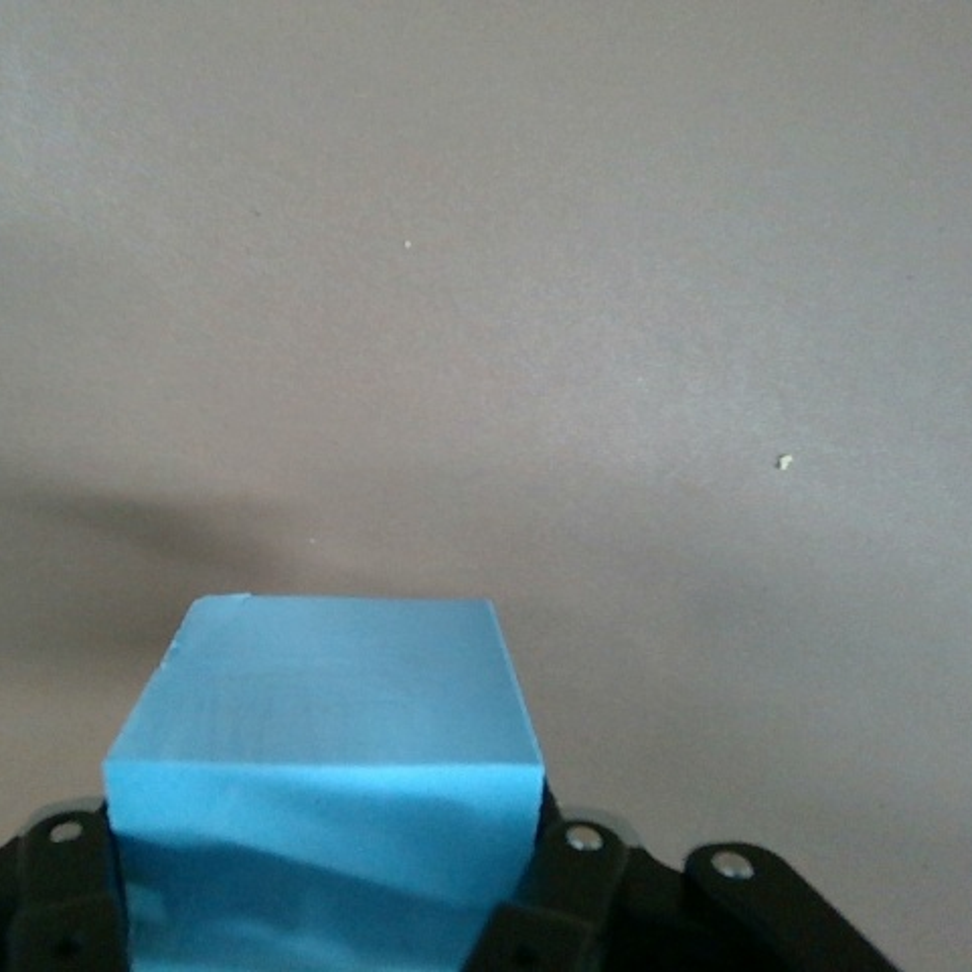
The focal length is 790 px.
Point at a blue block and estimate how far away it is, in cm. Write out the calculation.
Pixel: (327, 768)
Opposite edges: (106, 781), (541, 787)
Apparent span = sqrt((541 - 106)^2 + (787 - 781)^2) = 435 px
Real span: about 6.1 cm
Distance from the camera = focal length * real span / apparent span = 790 * 6.1 / 435 = 11.1 cm
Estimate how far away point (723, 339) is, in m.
0.252
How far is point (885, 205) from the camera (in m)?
0.250
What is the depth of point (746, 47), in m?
0.235
